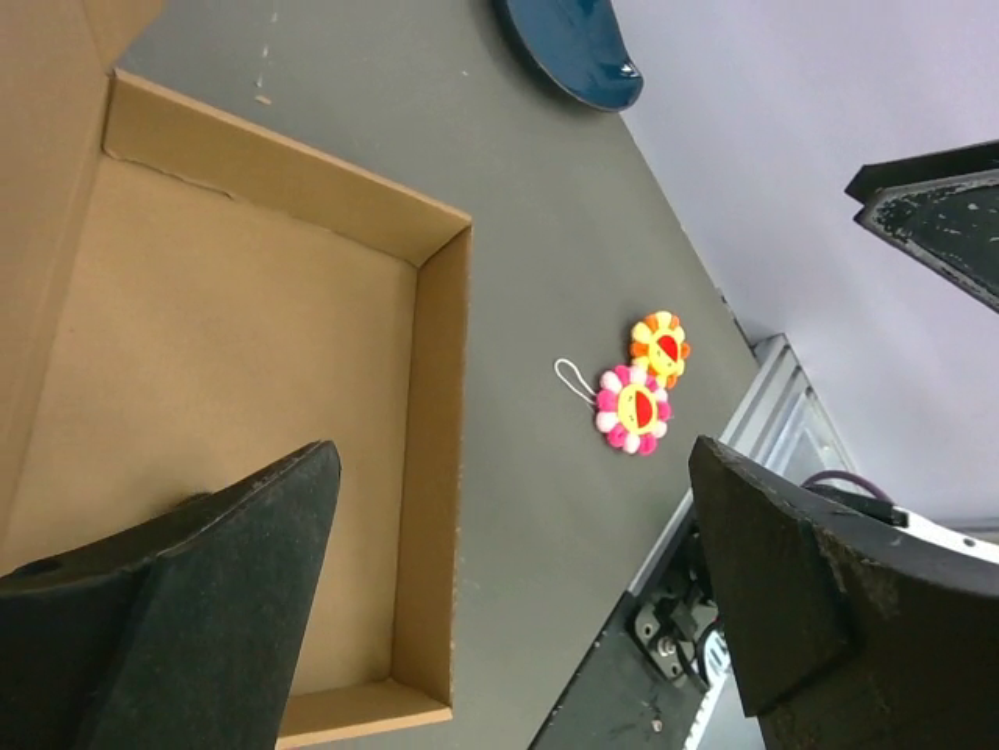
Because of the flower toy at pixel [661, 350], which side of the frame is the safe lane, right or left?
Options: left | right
left

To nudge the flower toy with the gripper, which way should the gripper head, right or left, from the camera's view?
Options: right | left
right

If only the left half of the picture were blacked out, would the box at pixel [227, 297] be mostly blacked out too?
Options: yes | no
yes

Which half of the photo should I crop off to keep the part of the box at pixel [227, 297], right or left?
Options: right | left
right

